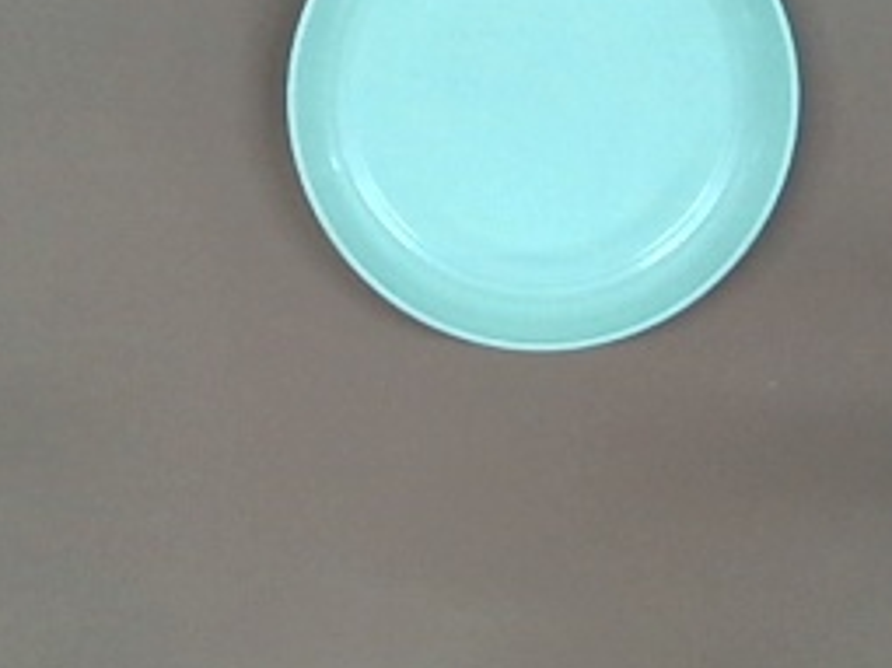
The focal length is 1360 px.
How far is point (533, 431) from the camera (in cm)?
58.8
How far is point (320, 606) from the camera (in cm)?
61.2
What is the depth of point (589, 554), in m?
0.60
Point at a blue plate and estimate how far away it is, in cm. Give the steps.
Pixel: (540, 68)
Opposite edges: (288, 96), (795, 96)
Size in the image = 795 − 288 = 507 px
Real size ≈ 19.7 cm
Distance = focal length × real size / size in the image = 1360 × 19.7 / 507 = 52.8 cm
